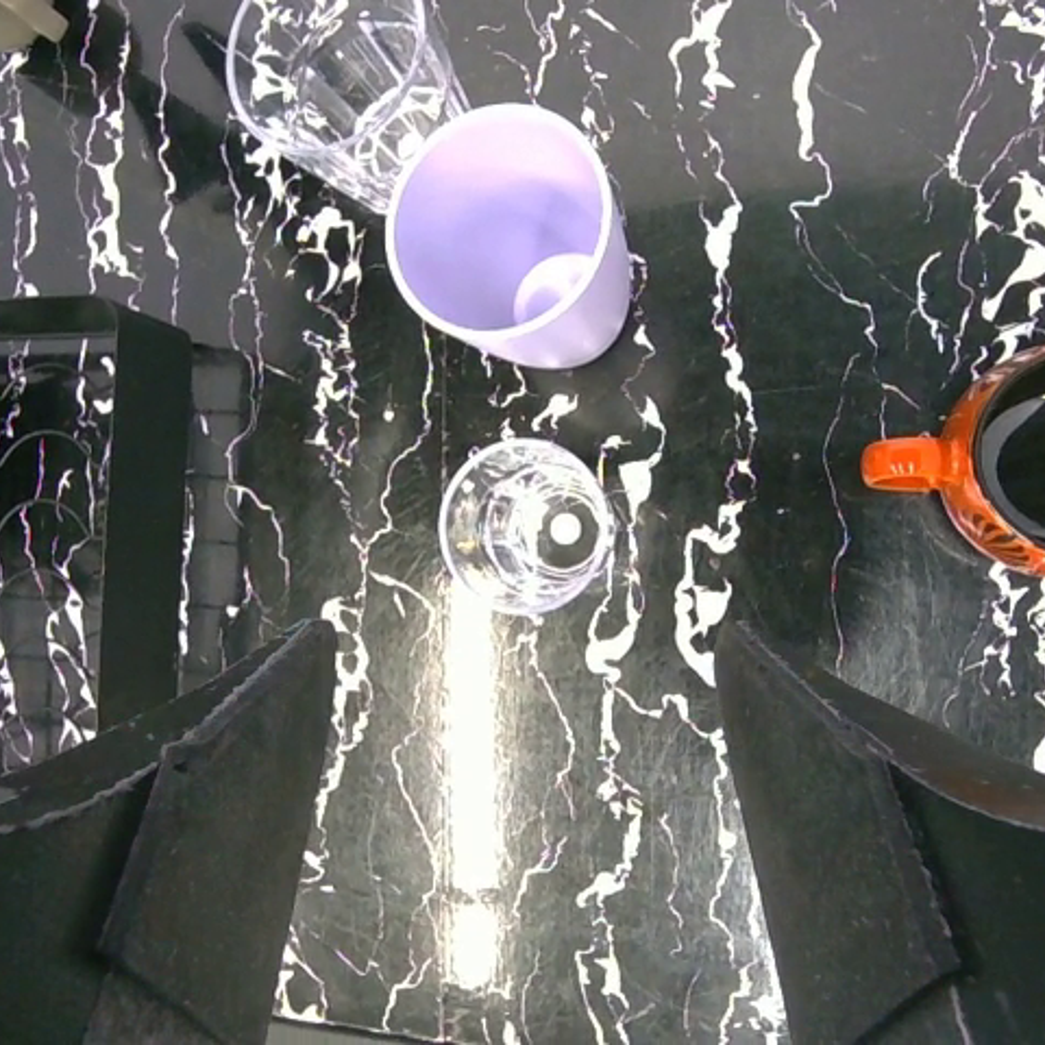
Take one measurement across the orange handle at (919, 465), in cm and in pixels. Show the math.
Actual span ≈ 2.9 cm
Edges: (863, 465), (952, 465)
Span in pixels = 952 − 863 = 89 px
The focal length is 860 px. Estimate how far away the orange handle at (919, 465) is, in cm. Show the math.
Distance = focal length × actual span / span in pixels = 860 × 2.9 / 89 = 28.0 cm
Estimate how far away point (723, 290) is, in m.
0.363
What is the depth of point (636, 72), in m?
0.376
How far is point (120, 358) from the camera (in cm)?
36.4
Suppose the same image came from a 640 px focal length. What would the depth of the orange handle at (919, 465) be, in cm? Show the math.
Distance = focal length × actual span / span in pixels = 640 × 2.9 / 89 = 20.9 cm
